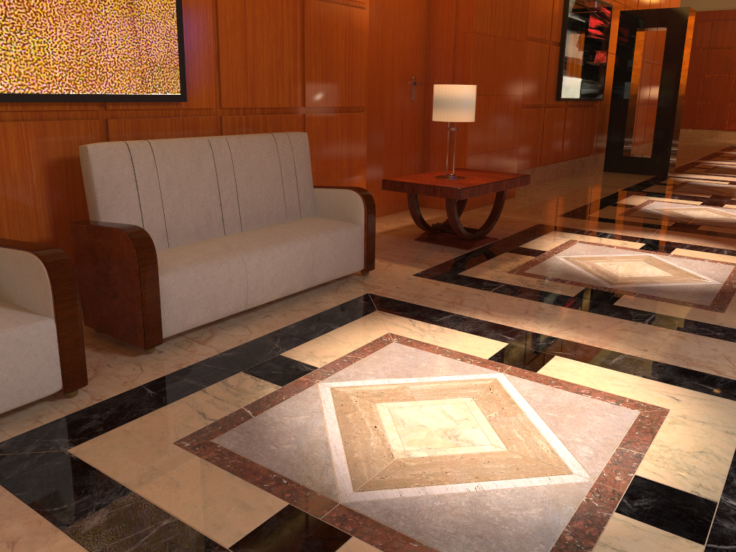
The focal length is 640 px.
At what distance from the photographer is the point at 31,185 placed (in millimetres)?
3141

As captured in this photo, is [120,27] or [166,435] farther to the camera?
[120,27]

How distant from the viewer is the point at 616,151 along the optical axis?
1030 centimetres

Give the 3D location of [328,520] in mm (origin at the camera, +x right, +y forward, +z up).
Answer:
(-113, 1839, -778)

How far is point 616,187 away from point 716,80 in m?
13.5

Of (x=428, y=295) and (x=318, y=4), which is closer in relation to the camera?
(x=428, y=295)

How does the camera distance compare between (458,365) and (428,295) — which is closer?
(458,365)

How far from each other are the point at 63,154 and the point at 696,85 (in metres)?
20.6

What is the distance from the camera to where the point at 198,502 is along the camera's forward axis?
1910 mm

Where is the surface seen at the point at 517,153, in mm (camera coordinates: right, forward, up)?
(1781, 7571, 1154)

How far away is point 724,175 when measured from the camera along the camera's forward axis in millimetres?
10204

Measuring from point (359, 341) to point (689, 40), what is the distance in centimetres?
895

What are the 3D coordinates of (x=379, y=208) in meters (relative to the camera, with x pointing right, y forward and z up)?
(0.12, 6.31, 0.42)

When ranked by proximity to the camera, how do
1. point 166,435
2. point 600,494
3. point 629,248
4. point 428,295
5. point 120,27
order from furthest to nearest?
point 629,248
point 428,295
point 120,27
point 166,435
point 600,494

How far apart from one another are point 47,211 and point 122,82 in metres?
0.79

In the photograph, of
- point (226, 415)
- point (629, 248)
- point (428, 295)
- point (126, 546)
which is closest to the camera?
point (126, 546)

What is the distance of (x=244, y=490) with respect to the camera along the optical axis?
1.97m

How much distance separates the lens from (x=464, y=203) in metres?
5.69

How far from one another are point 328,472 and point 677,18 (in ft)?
31.8

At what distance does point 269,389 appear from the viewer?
2.64 metres

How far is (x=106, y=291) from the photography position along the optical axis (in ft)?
9.84

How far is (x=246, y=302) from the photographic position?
3375 mm

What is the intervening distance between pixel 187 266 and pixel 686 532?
230 cm
